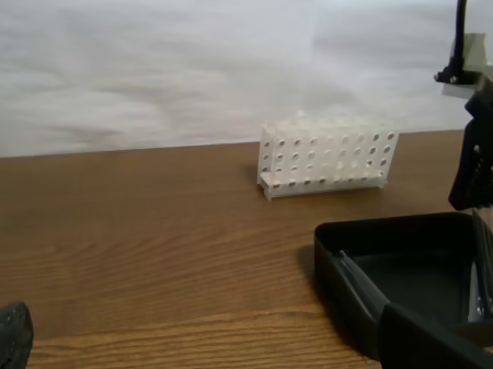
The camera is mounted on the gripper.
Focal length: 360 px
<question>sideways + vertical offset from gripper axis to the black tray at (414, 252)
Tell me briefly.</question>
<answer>It's 8.4 in to the right and 5.9 in down.</answer>
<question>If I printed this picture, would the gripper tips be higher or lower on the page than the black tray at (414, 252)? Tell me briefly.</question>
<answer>In the picture, the gripper tips appear lower than the black tray at (414, 252).</answer>
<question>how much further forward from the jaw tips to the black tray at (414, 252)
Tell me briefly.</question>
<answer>10.1 in or so.</answer>
